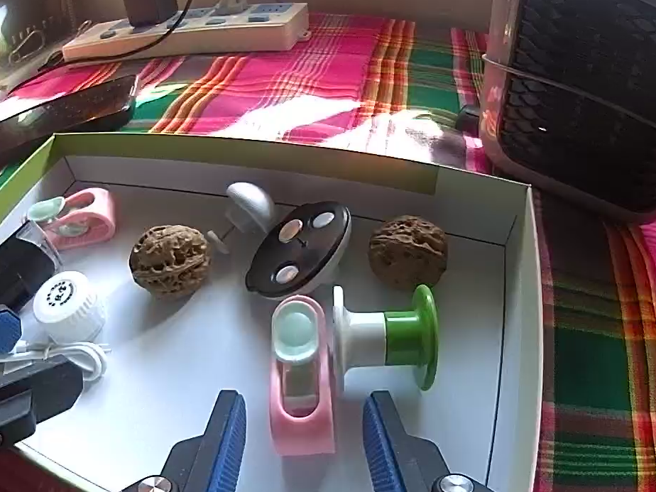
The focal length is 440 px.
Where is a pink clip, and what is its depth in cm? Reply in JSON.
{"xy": [301, 414], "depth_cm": 12.0}
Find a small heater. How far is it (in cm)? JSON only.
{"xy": [605, 62], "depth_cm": 13.1}
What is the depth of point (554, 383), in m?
0.140
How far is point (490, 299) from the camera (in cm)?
16.0
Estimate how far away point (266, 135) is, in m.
0.240
